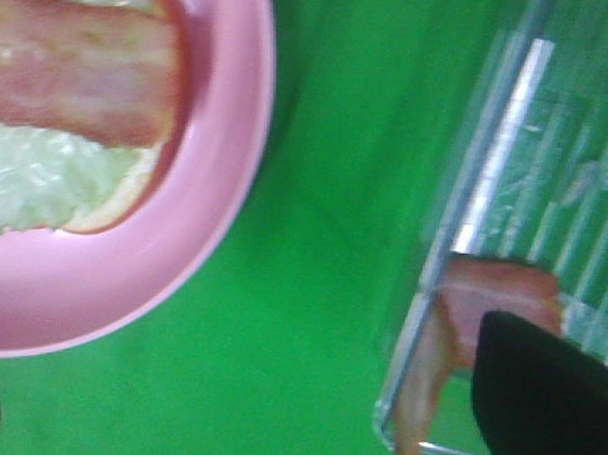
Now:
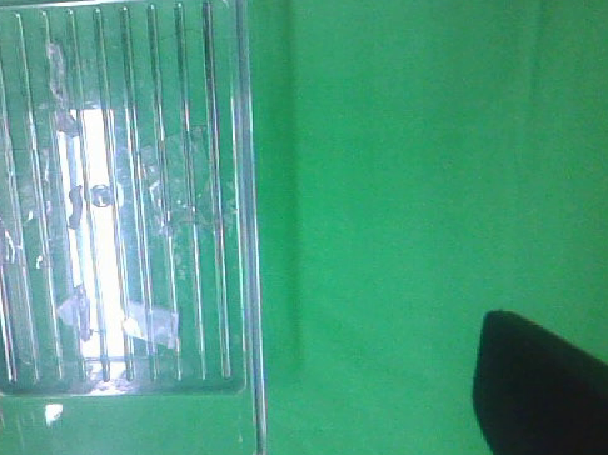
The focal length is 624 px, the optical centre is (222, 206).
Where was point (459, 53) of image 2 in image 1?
out of view
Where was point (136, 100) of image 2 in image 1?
out of view
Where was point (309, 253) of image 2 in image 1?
out of view
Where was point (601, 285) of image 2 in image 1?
out of view
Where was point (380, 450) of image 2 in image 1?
out of view
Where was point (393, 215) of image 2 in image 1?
out of view
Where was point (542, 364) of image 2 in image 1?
on the gripper
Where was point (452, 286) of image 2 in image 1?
out of view
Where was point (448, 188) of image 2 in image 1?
out of view
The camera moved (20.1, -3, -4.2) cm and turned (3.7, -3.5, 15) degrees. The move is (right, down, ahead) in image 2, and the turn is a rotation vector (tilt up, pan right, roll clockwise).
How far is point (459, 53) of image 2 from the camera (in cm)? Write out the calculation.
Match in image 1: out of view, so can't triangulate
Depth by eye ≈ 24.9 cm
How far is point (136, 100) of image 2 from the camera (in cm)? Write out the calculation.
Match in image 1: out of view, so can't triangulate
Depth by eye ≈ 26.5 cm
